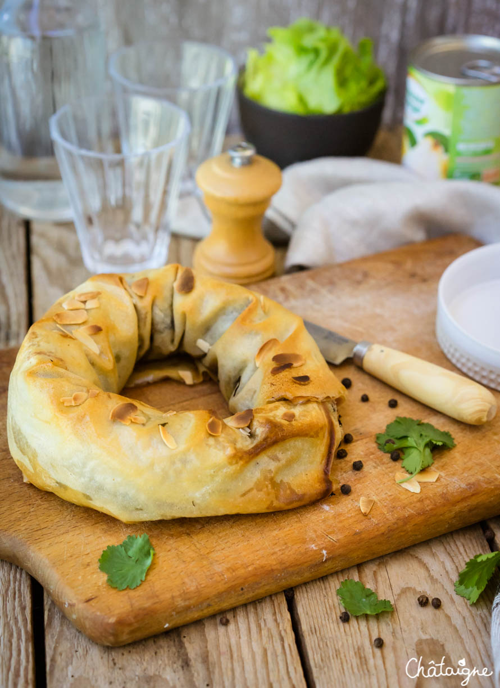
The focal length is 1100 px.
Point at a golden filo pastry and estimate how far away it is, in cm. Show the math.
Location: (172, 444)
Opposite edges: (10, 383), (337, 419)
Apparent size = sqrt((337 - 10)^2 + (419 - 383)^2) = 329 px
Actual size ≈ 18.6 cm
Depth = focal length * actual size / apparent size = 1100 * 18.6 / 329 = 62.2 cm
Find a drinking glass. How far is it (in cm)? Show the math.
Location: (121, 176)
Opposite edges: (115, 99), (128, 271)
Apparent size = sqrt((128 - 115)^2 + (271 - 99)^2) = 172 px
Actual size ≈ 12.8 cm
Depth = focal length * actual size / apparent size = 1100 * 12.8 / 172 = 81.9 cm
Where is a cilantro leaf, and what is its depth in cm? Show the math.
Location: (413, 443)
Opposite edges: (376, 436), (454, 446)
Apparent size = sqrt((454 - 376)^2 + (446 - 436)^2) = 79 px
Actual size ≈ 4.7 cm
Depth = focal length * actual size / apparent size = 1100 * 4.7 / 79 = 65.4 cm
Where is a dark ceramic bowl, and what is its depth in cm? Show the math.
Location: (308, 130)
Opposite edges: (241, 128), (375, 133)
Apparent size = sqrt((375 - 241)^2 + (133 - 128)^2) = 134 px
Actual size ≈ 10.7 cm
Depth = focal length * actual size / apparent size = 1100 * 10.7 / 134 = 87.8 cm
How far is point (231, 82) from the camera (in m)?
0.881
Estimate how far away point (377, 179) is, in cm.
86.5
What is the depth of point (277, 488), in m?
0.616
